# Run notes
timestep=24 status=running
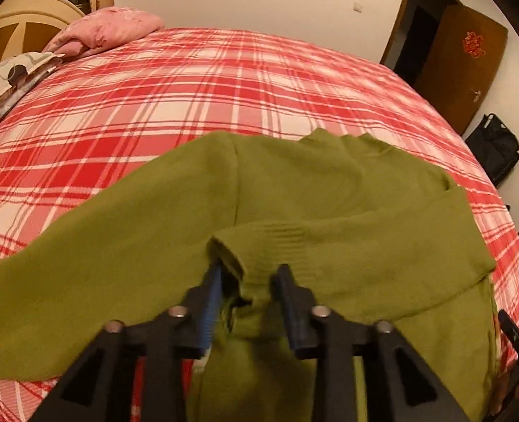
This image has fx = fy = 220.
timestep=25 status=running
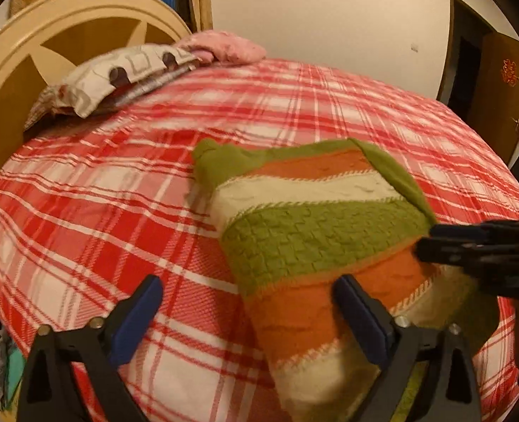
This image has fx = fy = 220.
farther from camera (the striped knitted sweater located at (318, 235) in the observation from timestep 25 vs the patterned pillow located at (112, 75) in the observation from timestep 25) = the patterned pillow
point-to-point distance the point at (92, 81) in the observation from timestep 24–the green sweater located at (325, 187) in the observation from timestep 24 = 466 mm
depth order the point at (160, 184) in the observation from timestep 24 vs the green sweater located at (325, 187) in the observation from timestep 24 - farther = the green sweater located at (325, 187) in the observation from timestep 24
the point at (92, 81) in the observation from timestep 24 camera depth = 277 mm
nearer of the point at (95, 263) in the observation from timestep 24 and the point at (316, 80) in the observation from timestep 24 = the point at (95, 263) in the observation from timestep 24
